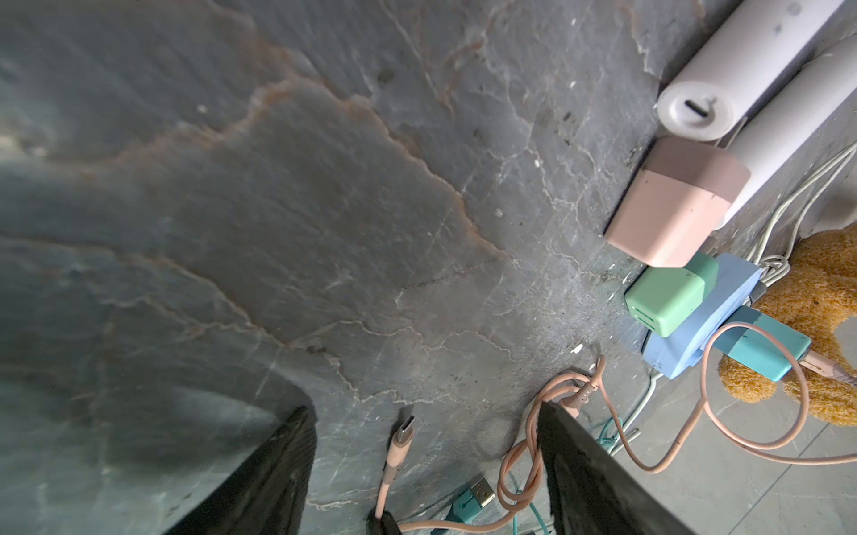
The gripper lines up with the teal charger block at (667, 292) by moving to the right.
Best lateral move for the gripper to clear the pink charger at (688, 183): left.
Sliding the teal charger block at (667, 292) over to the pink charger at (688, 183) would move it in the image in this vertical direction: up.
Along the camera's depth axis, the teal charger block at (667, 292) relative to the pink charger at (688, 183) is farther.
